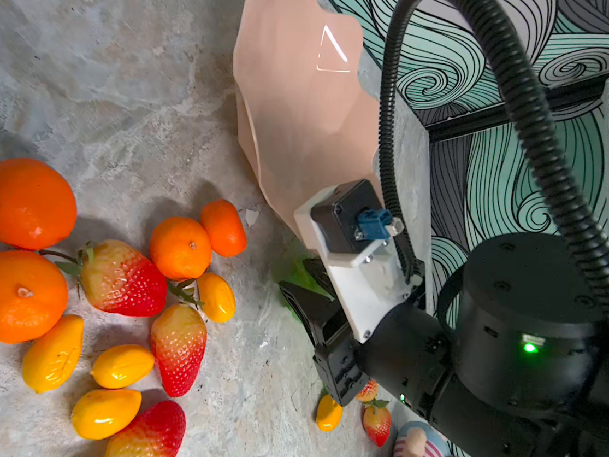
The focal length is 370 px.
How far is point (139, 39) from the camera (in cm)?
26.3
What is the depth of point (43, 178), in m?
0.182
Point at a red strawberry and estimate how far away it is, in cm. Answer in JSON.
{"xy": [178, 330], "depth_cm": 24.1}
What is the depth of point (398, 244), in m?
0.214
